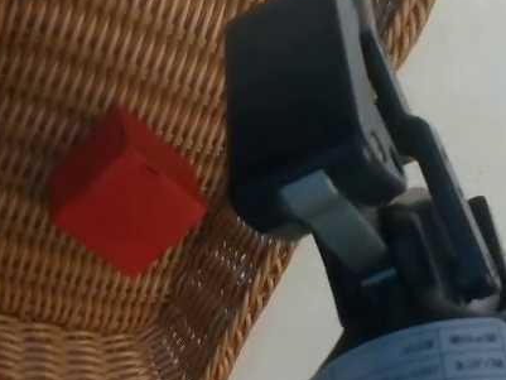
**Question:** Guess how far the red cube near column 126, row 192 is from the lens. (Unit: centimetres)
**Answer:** Roughly 34.3cm.

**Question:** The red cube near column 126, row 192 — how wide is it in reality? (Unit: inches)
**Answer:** 2.7in wide.

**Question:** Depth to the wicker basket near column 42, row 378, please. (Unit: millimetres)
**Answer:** It's 407mm away.

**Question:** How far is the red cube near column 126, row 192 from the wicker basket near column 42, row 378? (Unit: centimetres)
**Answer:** My estimate is 13.0cm.

